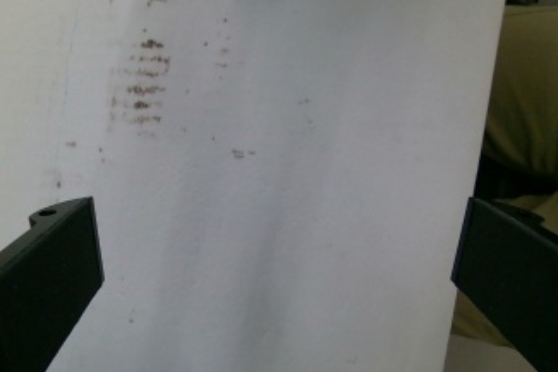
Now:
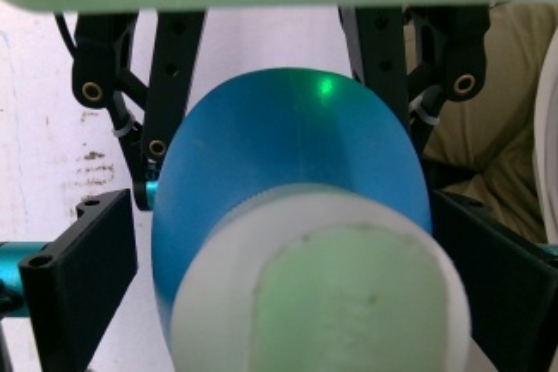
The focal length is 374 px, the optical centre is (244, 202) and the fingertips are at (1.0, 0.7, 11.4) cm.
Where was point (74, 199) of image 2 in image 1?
[119, 87]
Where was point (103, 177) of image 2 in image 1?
[157, 69]
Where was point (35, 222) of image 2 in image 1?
[72, 104]
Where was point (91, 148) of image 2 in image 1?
[151, 36]
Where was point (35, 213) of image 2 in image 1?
[75, 95]
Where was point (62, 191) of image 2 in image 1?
[109, 76]
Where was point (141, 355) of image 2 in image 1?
[151, 278]
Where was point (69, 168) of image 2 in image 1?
[122, 53]
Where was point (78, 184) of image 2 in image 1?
[127, 72]
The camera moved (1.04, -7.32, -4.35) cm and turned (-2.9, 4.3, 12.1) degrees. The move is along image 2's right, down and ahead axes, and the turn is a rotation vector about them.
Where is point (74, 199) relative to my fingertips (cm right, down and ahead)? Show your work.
In image 1: (119, 87)
Lens distortion: small
Corrected for the turn = (119, 87) rotated by (2.9, -4.3, -12.1) degrees = (60, 95)
Shift in y = 95 - 199 = -104 px
Pixels from centre = 95 - 202 = -107 px
Depth = (focal length * move down - pixels from centre * move ahead) / shift = (374 * (-7.32) - (-107) * (-4.35)) / (-104) = (-2737.68 - 465.45) / (-104) = -3203.13 / (-104) = 30.8 cm
Right of the camera = (x - centre x) * depth / focal length = (74 - 244) * 30.8 / 374 = -14.0 cm
Down from the camera = (y - centre y) * depth / focal length = (199 - 202) * 30.8 / 374 = -0.2 cm
Offset = (right, down, depth) - fingertips = (-14.0, -0.2, 30.8) - (1.0, 0.7, 11.4) = (-15.0, -0.9, 19.4) cm
Between the fingers? no
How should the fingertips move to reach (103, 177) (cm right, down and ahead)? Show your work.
In image 1: (157, 69)
Lens distortion: small
Corrected for the turn = (157, 69) rotated by (2.9, -4.3, -12.1) degrees = (96, 69)
Shift in y = 69 - 177 = -108 px
Pixels from centre = 69 - 202 = -133 px
Depth = (focal length * move down - pixels from centre * move ahead) / shift = (374 * (-7.32) - (-133) * (-4.35)) / (-108) = (-2737.68 - 578.55) / (-108) = -3316.23 / (-108) = 30.7 cm
Right of the camera = (x - centre x) * depth / focal length = (103 - 244) * 30.7 / 374 = -11.6 cm
Down from the camera = (y - centre y) * depth / focal length = (177 - 202) * 30.7 / 374 = -2.1 cm
Offset = (right, down, depth) - fingertips = (-11.6, -2.1, 30.7) - (1.0, 0.7, 11.4) = (-12.6, -2.8, 19.3) cm
Between the fingers? no
